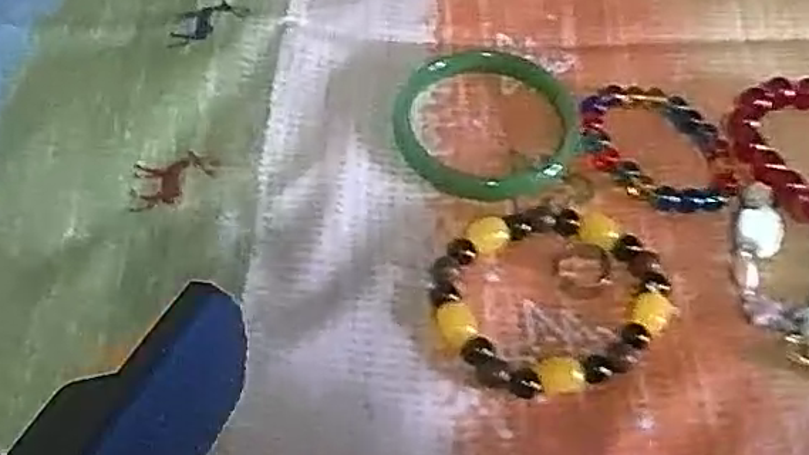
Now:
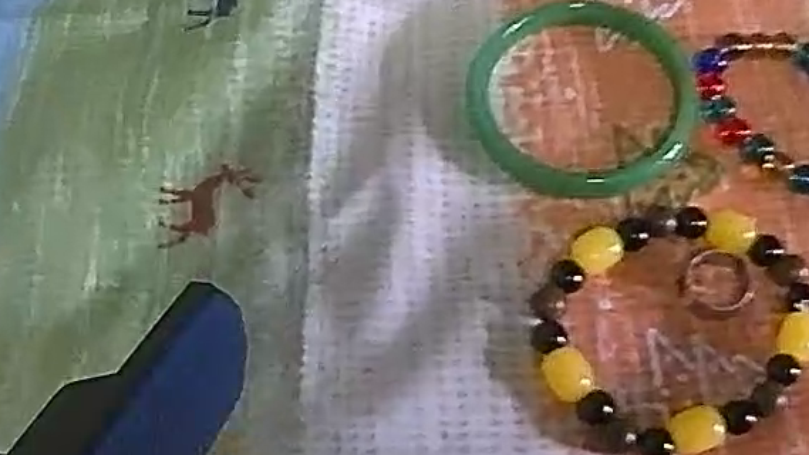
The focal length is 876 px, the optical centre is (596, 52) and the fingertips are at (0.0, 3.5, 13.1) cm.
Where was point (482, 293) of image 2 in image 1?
[393, 260]
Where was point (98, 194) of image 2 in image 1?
[82, 165]
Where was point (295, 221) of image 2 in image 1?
[246, 196]
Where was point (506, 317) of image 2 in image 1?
[410, 280]
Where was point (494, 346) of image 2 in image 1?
[398, 299]
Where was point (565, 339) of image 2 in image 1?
[457, 297]
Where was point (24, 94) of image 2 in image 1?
[23, 84]
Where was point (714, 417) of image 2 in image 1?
[575, 366]
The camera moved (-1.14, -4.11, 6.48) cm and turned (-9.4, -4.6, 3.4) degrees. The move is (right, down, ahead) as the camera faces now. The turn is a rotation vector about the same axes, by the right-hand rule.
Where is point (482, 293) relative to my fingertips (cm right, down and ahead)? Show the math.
In image 1: (393, 260)
Lens distortion: small
With the camera's turn undone = (393, 260) rotated by (9.4, 4.6, -3.4) degrees = (478, 120)
Parallax in y = 120 − 293 = -173 px
Pixels from centre = 120 − 52 = 68 px
Depth = (focal length × move down − pixels from centre × move ahead) / parallax = (876 × (-4.11) − 68 × 6.48) / (-173) = (-3600.36 − 440.64) / (-173) = -4041 / (-173) = 23.4 cm
Right of the camera ≈ -3.1 cm
Down from the camera ≈ 6.7 cm
Offset = (right, down, depth) − fingertips = (-3.1, 6.7, 23.4) − (0.0, 3.5, 13.1) = (-3.1, 3.2, 10.3) cm
Would the fingertips close on that exact spot? no
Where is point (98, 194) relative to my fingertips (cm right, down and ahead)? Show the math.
In image 1: (82, 165)
Lens distortion: significant, but it mostly cancels in the depth
With the camera's turn undone = (82, 165) rotated by (9.4, 4.6, -3.4) degrees = (180, 46)
Parallax in y = 46 − 194 = -148 px
Pixels from centre = 46 − 52 = -6 px
Depth = (focal length × move down − pixels from centre × move ahead) / parallax = (876 × (-4.11) − (-6) × 6.48) / (-148) = (-3600.36 − (-38.88)) / (-148) = -3561.48 / (-148) = 24.1 cm
Right of the camera ≈ -15.7 cm
Down from the camera ≈ 4.5 cm
Offset = (right, down, depth) − fingertips = (-15.7, 4.5, 24.1) − (0.0, 3.5, 13.1) = (-15.7, 1.0, 11.0) cm
Would the fingertips close on that exact spot? no
